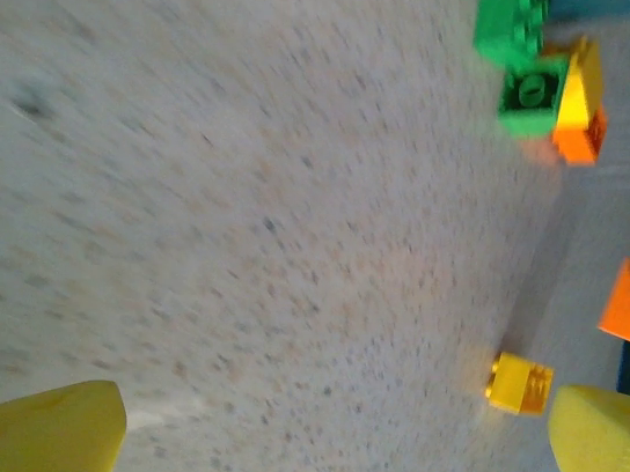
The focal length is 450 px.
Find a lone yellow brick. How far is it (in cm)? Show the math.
Location: (520, 382)
Edge pixels: (511, 412), (526, 359)
Span in pixels = sqrt((526 - 511)^2 + (412 - 359)^2) = 55 px
Actual span ≈ 3.3 cm
Distance from the camera = focal length * actual span / span in pixels = 450 * 3.3 / 55 = 27.0 cm
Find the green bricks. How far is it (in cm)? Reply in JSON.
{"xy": [514, 51], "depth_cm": 22.0}
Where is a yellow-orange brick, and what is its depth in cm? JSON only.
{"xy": [578, 103], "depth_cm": 26.0}
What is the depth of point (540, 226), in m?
0.32
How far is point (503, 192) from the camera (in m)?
0.27
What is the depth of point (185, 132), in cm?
12.4
